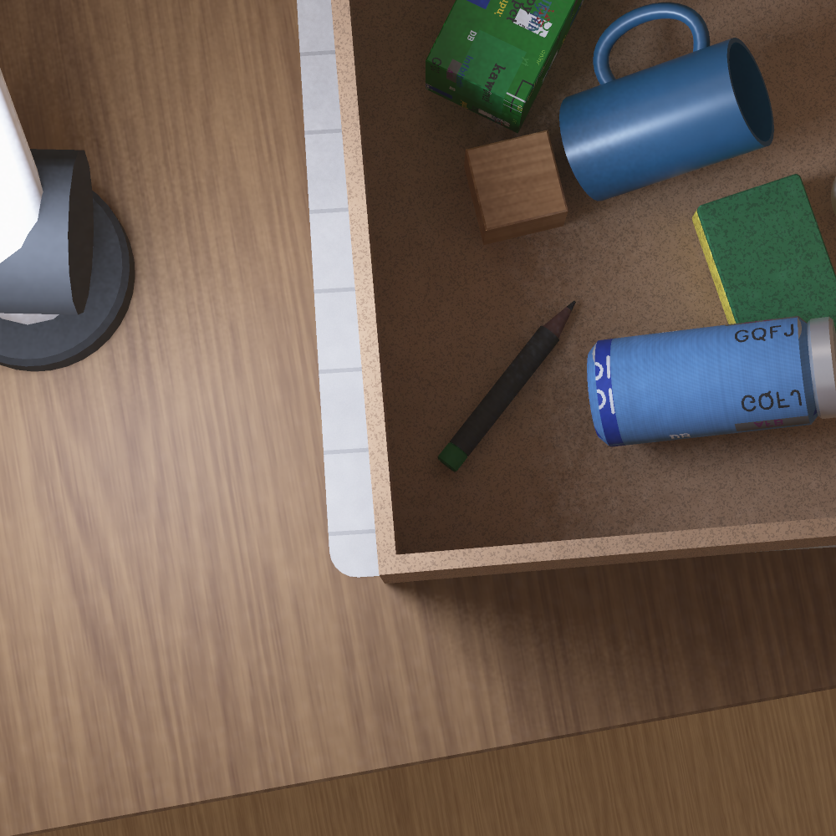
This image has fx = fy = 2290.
Q: What's the distance to pixel [440, 367] from the camera position in m? Leave out the unit.
A: 1.45
Q: The sponge at [767, 253] is how far from the camera in m? Leave out the unit.
A: 1.42
Q: Estimate the real-world distance between the sponge at [767, 253] and the jar at [712, 380]. Answer in m. Leave out the unit.
A: 0.11
Q: How far off is the jar at [712, 380] from whoever took this picture in m? Leave out the unit.
A: 1.36
Q: Give the depth of pixel [760, 744] relative to the camera. Answer in m. Leave out the unit.
A: 2.12
Q: If I'm looking through this camera, how far away is the mug at [665, 110] in m? Leave out the unit.
A: 1.37
Q: Depth reading at the marker at [504, 390] in m? Leave out the unit.
A: 1.43
Q: How far is pixel [731, 334] from where the picture was taken in m? Leave out the unit.
A: 1.37
